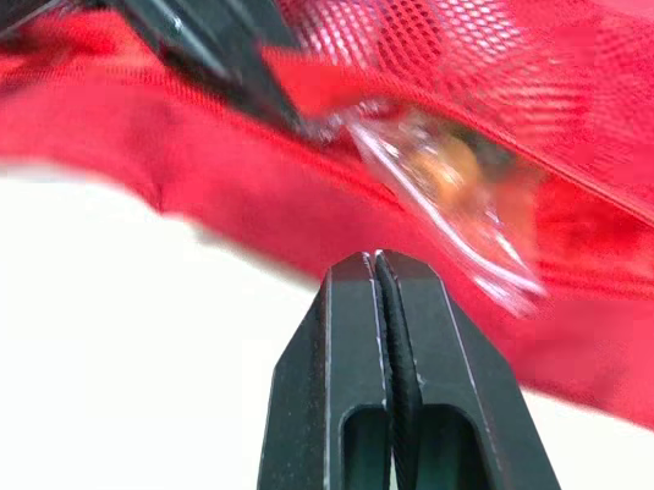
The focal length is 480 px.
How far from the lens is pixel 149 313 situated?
0.472 ft

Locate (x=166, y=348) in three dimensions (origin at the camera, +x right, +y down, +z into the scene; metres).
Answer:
(-0.047, 0.031, 0.140)

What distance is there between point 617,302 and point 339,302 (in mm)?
94

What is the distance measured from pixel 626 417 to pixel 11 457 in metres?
0.162

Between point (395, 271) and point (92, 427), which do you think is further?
point (92, 427)

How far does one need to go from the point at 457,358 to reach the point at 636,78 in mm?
147

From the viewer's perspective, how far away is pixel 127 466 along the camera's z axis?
12.5 cm

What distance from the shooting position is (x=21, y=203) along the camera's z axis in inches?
5.93

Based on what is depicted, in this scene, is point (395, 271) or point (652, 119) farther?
point (652, 119)

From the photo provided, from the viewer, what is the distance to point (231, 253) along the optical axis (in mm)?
145

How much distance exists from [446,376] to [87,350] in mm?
115

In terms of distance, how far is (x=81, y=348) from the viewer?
0.138 metres

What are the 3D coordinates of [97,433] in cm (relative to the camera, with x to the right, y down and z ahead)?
(-6.2, 5.1, 12.8)

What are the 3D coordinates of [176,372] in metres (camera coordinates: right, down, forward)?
(-0.044, 0.037, 0.138)

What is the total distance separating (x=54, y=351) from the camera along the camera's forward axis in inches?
5.36

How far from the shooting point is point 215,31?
0.403ft

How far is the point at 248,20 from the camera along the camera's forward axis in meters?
0.124

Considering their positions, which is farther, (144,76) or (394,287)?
(144,76)

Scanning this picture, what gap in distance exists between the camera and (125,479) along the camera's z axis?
0.124m

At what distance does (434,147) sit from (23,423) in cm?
13.5

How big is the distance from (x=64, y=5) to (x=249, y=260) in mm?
96
